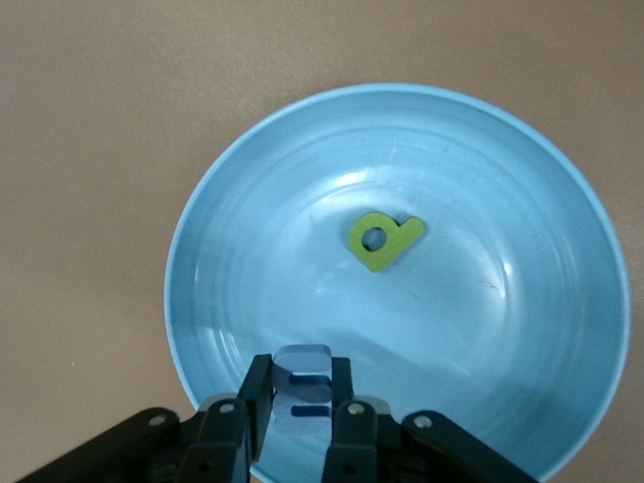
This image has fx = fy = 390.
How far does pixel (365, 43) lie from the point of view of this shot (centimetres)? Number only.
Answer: 17.7
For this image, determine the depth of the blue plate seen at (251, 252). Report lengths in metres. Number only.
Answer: 0.193
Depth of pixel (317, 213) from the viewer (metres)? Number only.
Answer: 0.187
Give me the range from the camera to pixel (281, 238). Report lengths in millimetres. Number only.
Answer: 191
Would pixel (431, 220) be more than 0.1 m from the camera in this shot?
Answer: Yes
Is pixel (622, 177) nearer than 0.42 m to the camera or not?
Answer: Yes
